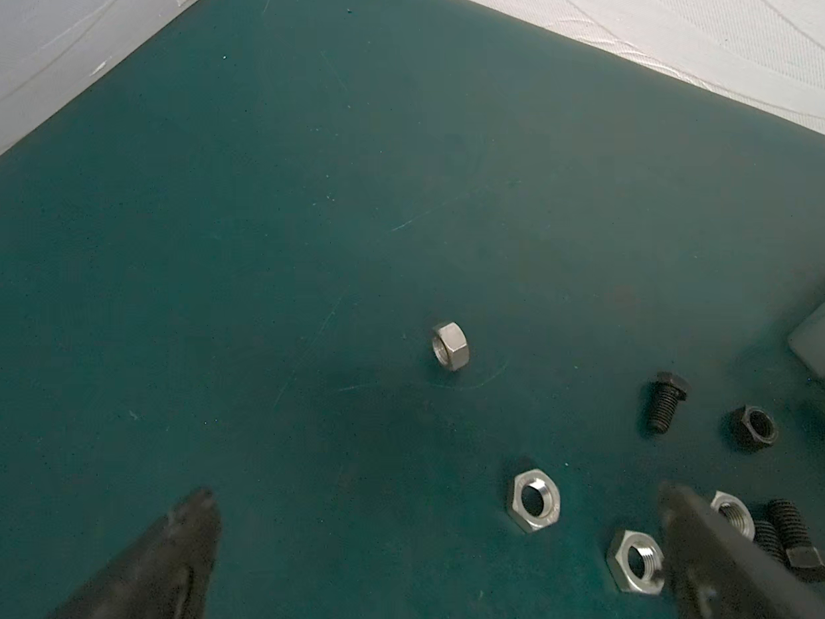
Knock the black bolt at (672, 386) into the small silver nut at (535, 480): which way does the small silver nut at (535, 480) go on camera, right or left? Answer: left
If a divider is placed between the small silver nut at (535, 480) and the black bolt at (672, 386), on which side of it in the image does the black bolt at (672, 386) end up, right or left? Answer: right
